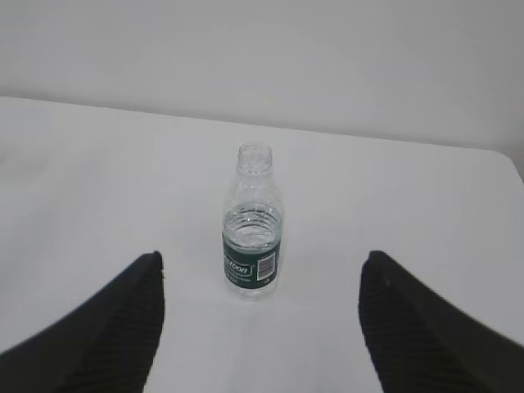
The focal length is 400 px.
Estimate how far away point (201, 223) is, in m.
0.510
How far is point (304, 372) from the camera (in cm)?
37.0
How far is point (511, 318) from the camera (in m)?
0.419
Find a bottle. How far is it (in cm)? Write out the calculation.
Pixel: (254, 208)
Endpoints: (222, 218), (282, 223)
Size in pixels = sqrt((282 - 222)^2 + (223 - 218)^2) = 60 px
Physical size ≈ 5.6 cm
Distance from the camera = focal length * physical size / size in pixels = 400 * 5.6 / 60 = 37.3 cm
